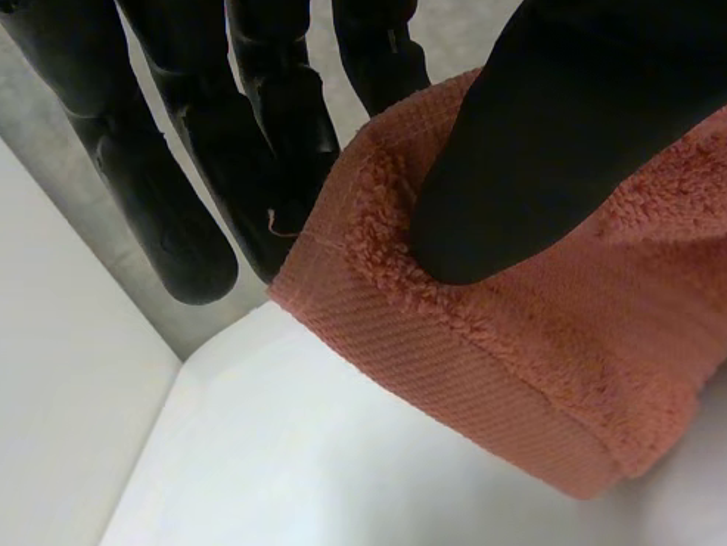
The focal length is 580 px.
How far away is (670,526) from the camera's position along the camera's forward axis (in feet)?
0.564

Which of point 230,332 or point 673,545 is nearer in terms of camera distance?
point 673,545

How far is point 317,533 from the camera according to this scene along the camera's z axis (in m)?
0.268

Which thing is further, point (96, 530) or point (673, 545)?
point (96, 530)

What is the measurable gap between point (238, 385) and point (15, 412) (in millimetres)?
170

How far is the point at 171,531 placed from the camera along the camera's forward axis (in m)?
0.351

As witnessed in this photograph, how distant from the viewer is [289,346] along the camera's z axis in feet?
1.664

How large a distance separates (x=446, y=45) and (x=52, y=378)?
51.3cm

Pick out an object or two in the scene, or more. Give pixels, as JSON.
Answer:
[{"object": "towel", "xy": [587, 365]}]

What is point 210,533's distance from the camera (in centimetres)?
32.2

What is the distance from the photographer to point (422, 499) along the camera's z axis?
0.245 meters

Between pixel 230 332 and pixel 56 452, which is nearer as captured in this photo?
pixel 56 452

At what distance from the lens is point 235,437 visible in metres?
0.413

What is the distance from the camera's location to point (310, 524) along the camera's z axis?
277 millimetres

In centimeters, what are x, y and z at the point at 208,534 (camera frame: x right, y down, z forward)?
(-8.8, 15.0, 32.2)

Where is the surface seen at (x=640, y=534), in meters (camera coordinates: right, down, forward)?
(0.085, 0.080, 0.175)

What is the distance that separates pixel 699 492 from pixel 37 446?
411mm

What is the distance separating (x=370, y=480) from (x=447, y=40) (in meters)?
0.514
